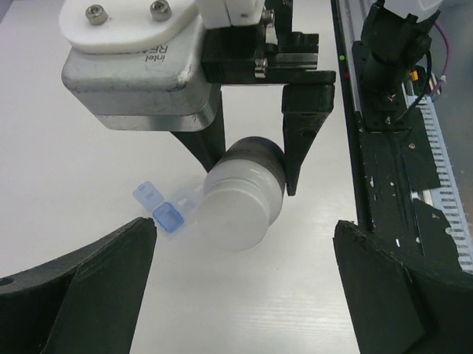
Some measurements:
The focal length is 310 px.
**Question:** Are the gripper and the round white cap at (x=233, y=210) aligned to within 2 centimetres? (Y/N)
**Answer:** Y.

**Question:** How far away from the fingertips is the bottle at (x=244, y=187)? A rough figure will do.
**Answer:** 2 centimetres.

